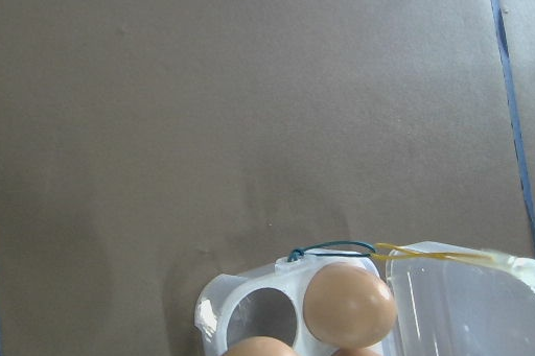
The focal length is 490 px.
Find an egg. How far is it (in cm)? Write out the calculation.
Location: (349, 303)
Endpoints: (307, 291), (393, 324)
Size in pixels = √((393 − 307)² + (324 − 291)²) = 92 px
True size ≈ 4.6 cm
Depth = focal length × true size / size in pixels = 490 × 4.6 / 92 = 24.5 cm
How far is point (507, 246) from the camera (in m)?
0.381
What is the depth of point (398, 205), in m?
0.333
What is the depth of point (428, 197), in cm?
34.7
